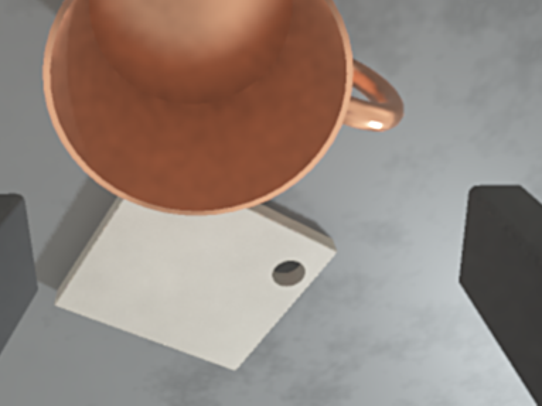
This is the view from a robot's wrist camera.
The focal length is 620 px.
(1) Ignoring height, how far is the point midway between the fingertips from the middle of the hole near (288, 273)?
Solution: approximately 5.3 inches
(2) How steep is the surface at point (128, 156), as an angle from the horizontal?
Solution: approximately 88 degrees
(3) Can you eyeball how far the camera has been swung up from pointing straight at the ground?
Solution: approximately 35 degrees
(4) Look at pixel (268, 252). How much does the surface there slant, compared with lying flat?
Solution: approximately 0 degrees
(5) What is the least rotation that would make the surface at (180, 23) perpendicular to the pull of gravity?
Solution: approximately 0 degrees
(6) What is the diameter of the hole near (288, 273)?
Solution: approximately 0.7 inches
